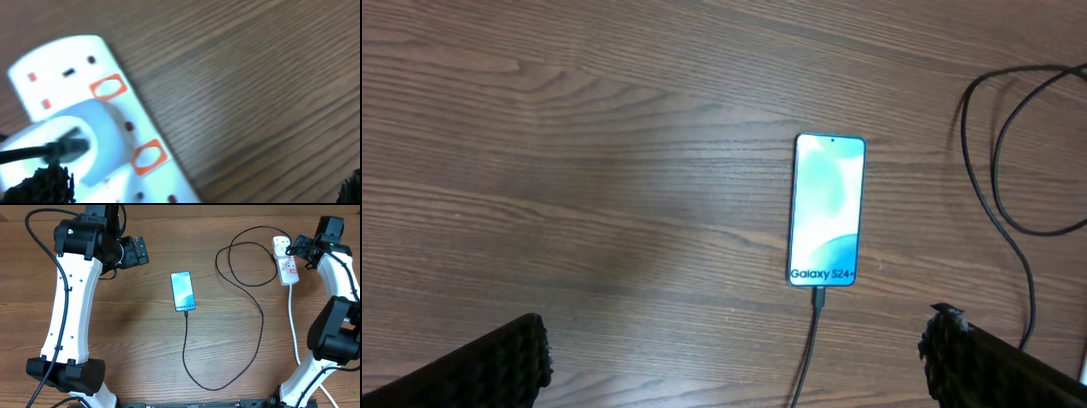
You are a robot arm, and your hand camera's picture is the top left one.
Operator: How far laterally do the gripper fingers have to travel to be aligned with the socket at [53, 74], in inches? Leave out the unit. Use signs: + is right.
Robot: -4
Operator: Tell me if the pale plug at [89, 140] is further right than the fingers.
Robot: nope
Operator: Please estimate how far the pale plug at [89, 140] lies ahead of the gripper tips along its pointing axis. (in inches) Leave out the unit.
Robot: 2
Operator: what's the forward distance to the socket at [53, 74] from the fingertips along the gripper's axis
(in inches) Leave out the unit.
Robot: 4
